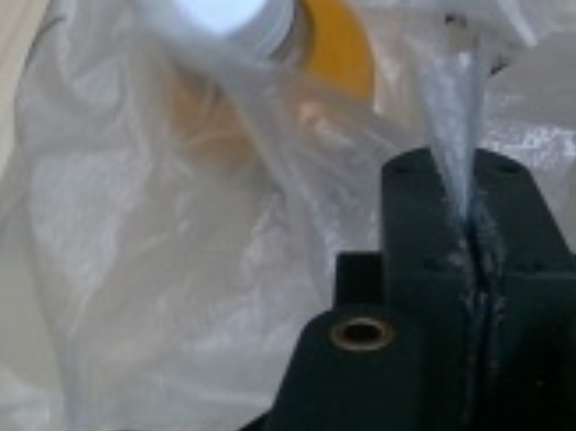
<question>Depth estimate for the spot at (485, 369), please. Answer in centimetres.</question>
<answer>roughly 8 centimetres</answer>
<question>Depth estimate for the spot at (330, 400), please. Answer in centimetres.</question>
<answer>roughly 6 centimetres</answer>
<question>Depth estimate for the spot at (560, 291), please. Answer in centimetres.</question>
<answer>roughly 8 centimetres</answer>
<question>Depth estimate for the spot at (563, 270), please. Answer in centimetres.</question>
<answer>roughly 8 centimetres</answer>
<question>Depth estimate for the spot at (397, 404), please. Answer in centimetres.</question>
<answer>roughly 6 centimetres</answer>
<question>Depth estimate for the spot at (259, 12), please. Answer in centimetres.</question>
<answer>roughly 17 centimetres</answer>
